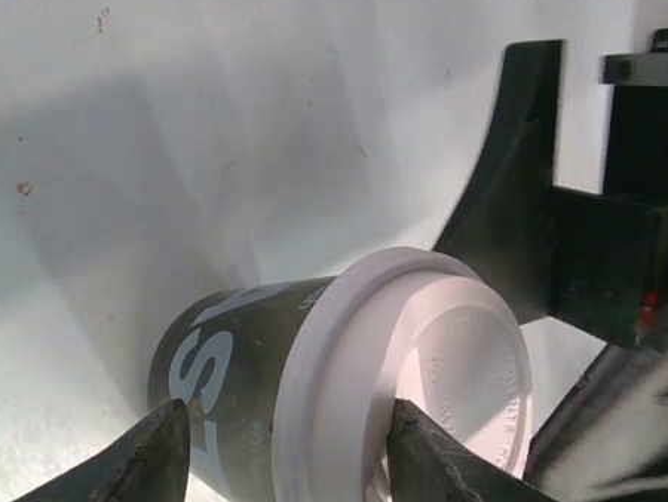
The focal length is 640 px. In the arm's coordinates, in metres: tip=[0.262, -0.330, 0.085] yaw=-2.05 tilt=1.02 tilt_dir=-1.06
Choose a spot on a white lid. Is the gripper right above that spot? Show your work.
White lid: pixel (408, 334)
Going straight down, the gripper lands at: (286, 414)
Offset right in the image: about 0.016 m
Offset up in the image: about 0.019 m
Image right, in the arm's axes = (cos(yaw), sin(yaw)) = (cos(-2.05), sin(-2.05)) = (-0.461, -0.887)
Image up, in the arm's axes = (-sin(yaw), cos(yaw)) = (0.887, -0.461)
Move = offset right * image right + offset up * image up = 0.016 * (-0.461, -0.887) + 0.019 * (0.887, -0.461) = (0.009, -0.023) m
New position = tip + move = (0.262, -0.330) + (0.009, -0.023) = (0.271, -0.353) m
Length of the move = sqrt(0.009^2 + (-0.023)^2) = 0.025 m
Lined up (within 0.02 m)? 0.025 >= 0.02, so no
